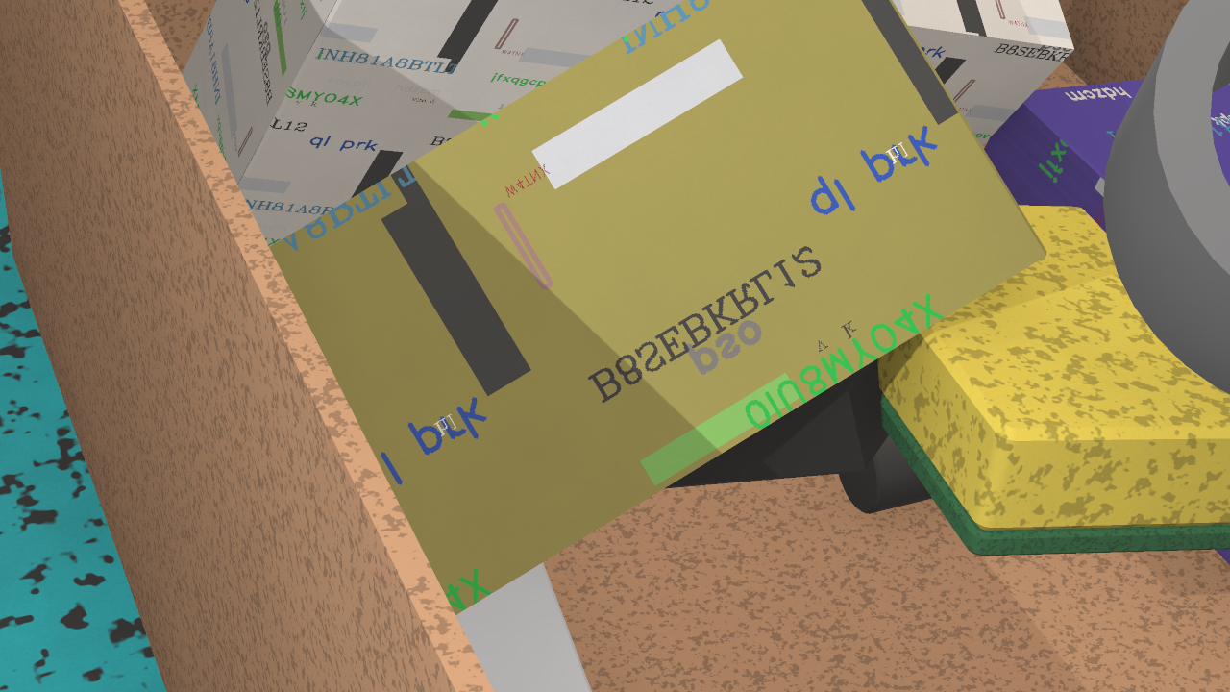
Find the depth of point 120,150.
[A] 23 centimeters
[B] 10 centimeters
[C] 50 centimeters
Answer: C
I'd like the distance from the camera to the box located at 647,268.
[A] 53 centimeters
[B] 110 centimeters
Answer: A
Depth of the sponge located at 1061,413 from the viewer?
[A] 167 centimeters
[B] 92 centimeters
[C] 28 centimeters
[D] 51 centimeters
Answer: D
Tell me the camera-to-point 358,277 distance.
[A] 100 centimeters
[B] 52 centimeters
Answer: B
